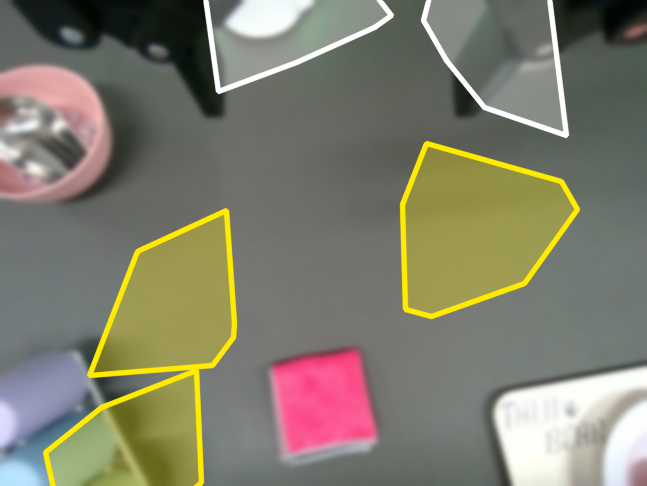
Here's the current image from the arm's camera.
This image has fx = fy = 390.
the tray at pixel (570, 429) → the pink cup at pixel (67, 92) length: 83.9 cm
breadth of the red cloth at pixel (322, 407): 12.4 cm
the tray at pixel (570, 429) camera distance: 51.1 cm
